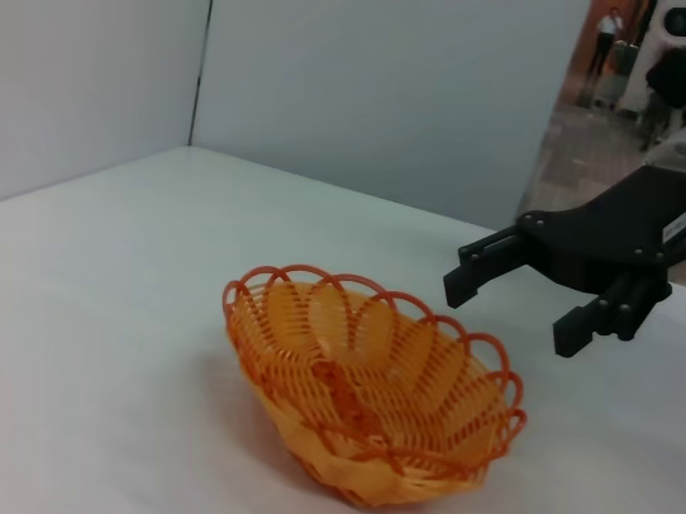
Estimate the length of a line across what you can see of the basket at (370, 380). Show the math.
Physical size ≈ 13.6 cm
Edge pixels: (226, 320), (497, 458)
Apparent size = √((497 − 226)² + (458 − 320)²) = 304 px
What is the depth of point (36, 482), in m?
0.30
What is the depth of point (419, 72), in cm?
76.3
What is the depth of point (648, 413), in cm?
46.3
